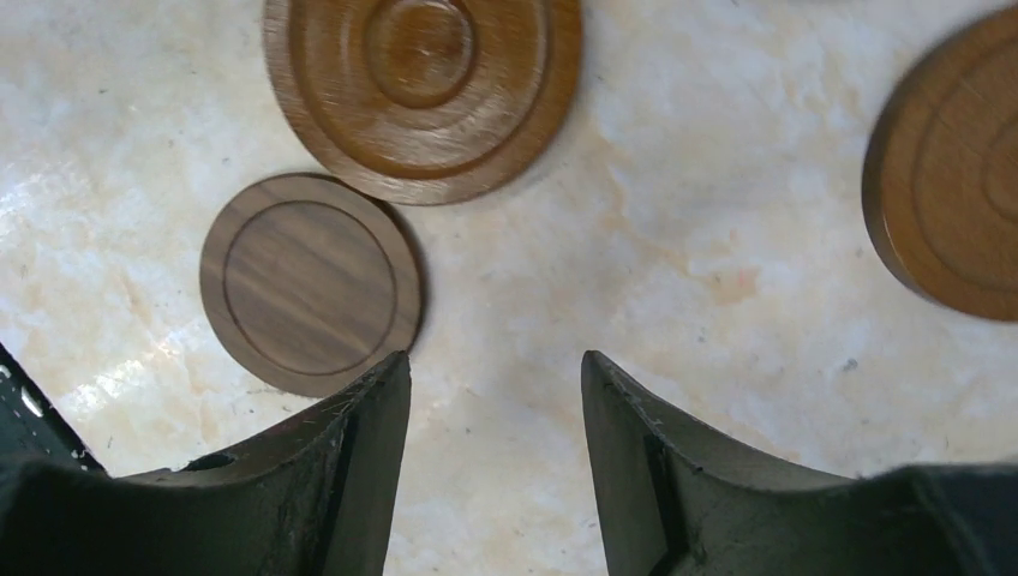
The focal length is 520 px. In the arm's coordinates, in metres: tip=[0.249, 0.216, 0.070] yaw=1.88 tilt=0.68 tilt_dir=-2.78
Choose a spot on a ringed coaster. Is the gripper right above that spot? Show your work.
Ringed coaster: pixel (941, 159)
Spot straight below the gripper: (504, 316)
Gap right in the picture ≈ 0.149 m
Gap up in the picture ≈ 0.062 m
Picture right, in the arm's axes = (cos(yaw), sin(yaw)) = (cos(1.88), sin(1.88)) = (-0.304, 0.953)
Picture up, in the arm's axes = (-sin(yaw), cos(yaw)) = (-0.953, -0.304)
Move = gap right · picture right + gap up · picture up = 0.149 · (-0.304, 0.953) + 0.062 · (-0.953, -0.304) = (-0.104, 0.123) m
New position = tip + move = (0.249, 0.216) + (-0.104, 0.123) = (0.145, 0.339) m
Distance to move = √((-0.104)² + 0.123²) = 0.161 m
Lined up (within 0.02 m)? 0.161 ≥ 0.02, so no
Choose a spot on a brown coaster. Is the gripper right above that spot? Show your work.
Brown coaster: pixel (425, 84)
Spot straight below the gripper: (504, 316)
Gap right in the picture ≈ -0.028 m
Gap up in the picture ≈ 0.086 m
Picture right, in the arm's axes = (cos(yaw), sin(yaw)) = (cos(1.88), sin(1.88)) = (-0.304, 0.953)
Picture up, in the arm's axes = (-sin(yaw), cos(yaw)) = (-0.953, -0.304)
Move = gap right · picture right + gap up · picture up = -0.028 · (-0.304, 0.953) + 0.086 · (-0.953, -0.304) = (-0.073, -0.053) m
New position = tip + move = (0.249, 0.216) + (-0.073, -0.053) = (0.176, 0.163) m
Distance to move = √((-0.073)² + (-0.053)²) = 0.090 m
Lined up (within 0.02 m)? 0.090 ≥ 0.02, so no
